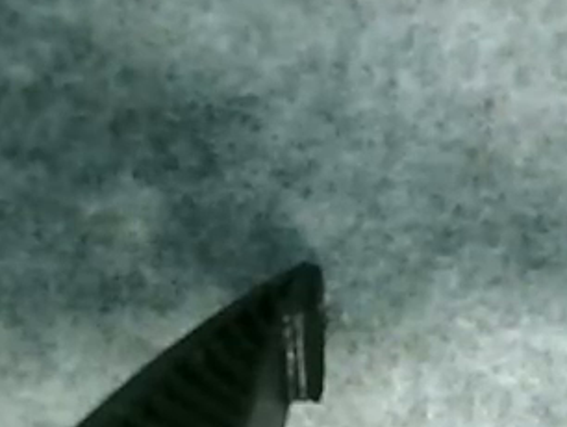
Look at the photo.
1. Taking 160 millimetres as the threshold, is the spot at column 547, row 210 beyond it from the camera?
No.
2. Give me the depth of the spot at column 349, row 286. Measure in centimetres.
12.0 centimetres.
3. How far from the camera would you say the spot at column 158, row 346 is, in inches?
4.9 inches.
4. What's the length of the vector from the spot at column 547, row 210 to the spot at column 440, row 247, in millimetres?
16 millimetres.
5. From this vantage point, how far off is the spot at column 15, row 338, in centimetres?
12.7 centimetres.
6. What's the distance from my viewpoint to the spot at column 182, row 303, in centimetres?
12.3 centimetres.
